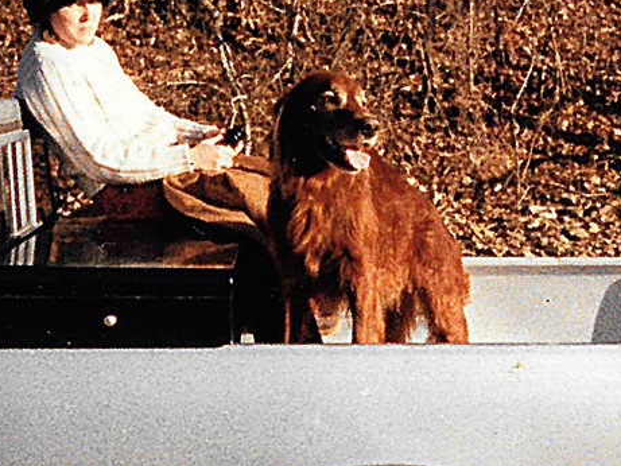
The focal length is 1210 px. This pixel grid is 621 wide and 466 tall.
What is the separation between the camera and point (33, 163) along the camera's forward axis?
13.6 feet

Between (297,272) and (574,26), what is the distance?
8.79m

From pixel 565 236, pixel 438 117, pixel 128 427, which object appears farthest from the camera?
pixel 438 117

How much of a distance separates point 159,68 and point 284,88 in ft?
5.70

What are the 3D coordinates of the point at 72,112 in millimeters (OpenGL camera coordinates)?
(-769, 390, -3985)

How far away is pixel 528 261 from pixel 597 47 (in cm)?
794

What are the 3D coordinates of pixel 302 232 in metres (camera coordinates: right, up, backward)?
(-0.03, 0.00, -3.92)

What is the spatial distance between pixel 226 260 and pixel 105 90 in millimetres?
831

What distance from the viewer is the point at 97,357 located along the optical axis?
3.00 metres

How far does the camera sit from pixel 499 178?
1023 centimetres

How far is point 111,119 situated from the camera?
4.12 m

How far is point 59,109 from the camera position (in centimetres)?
399

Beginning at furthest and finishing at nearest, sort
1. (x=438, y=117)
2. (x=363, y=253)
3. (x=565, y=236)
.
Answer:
(x=438, y=117) > (x=565, y=236) > (x=363, y=253)

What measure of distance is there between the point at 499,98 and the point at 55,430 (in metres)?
9.01

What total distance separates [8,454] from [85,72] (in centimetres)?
158

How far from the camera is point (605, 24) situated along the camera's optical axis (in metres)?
12.9

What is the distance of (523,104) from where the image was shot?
11.5 meters

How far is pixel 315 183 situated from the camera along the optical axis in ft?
12.9

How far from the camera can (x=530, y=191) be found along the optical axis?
33.0 ft

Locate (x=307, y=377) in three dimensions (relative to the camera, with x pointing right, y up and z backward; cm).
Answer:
(-1, -35, -298)

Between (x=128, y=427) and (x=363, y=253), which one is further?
(x=363, y=253)

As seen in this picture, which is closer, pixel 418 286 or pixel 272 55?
pixel 418 286

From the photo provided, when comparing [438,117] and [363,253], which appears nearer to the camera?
[363,253]
